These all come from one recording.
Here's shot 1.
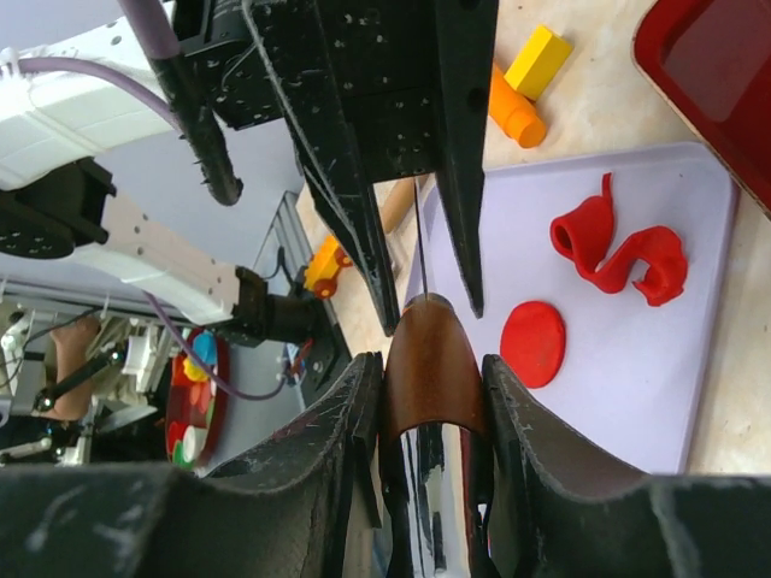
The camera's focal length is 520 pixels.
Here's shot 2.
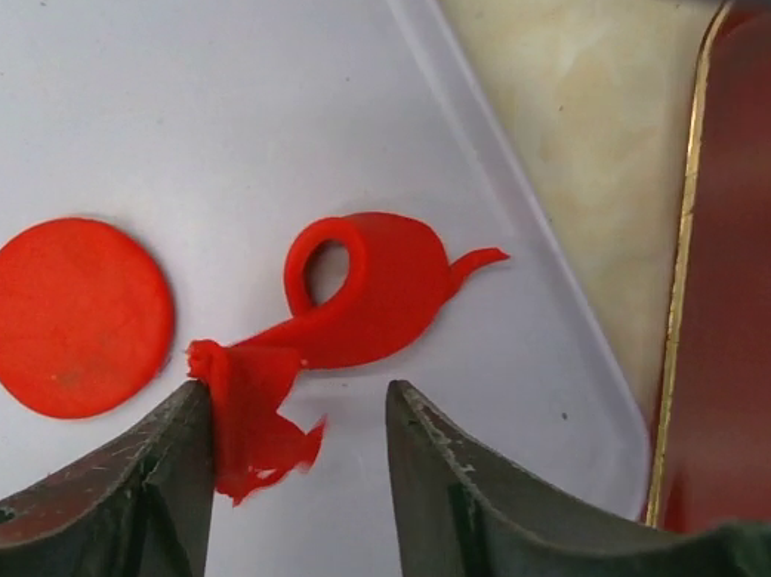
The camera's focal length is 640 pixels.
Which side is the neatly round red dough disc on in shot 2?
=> left
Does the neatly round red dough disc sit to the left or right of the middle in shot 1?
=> right
